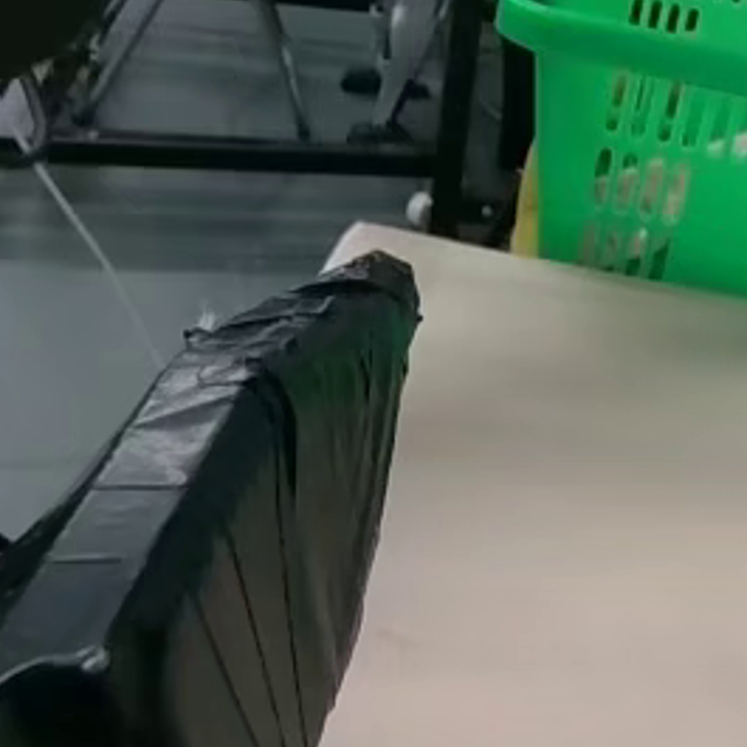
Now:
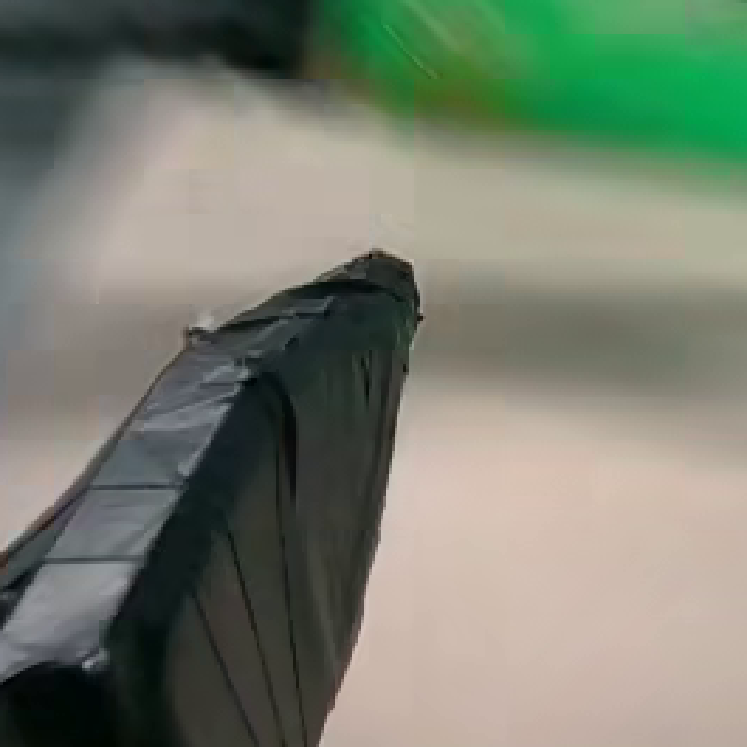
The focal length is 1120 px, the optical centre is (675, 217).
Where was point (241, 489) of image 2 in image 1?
on the gripper
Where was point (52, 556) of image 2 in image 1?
on the gripper
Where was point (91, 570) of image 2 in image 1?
on the gripper
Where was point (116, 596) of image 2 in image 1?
on the gripper
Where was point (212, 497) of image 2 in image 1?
on the gripper
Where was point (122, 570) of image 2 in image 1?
on the gripper
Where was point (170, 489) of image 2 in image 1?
on the gripper
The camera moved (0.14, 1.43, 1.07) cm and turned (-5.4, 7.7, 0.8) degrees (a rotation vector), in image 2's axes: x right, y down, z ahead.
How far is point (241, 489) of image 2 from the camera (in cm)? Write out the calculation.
In image 1: it moves with the camera, so can't triangulate
Depth by eye: about 6.4 cm
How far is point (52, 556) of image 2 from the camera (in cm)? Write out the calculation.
In image 1: it moves with the camera, so can't triangulate
Depth by eye: about 5.8 cm
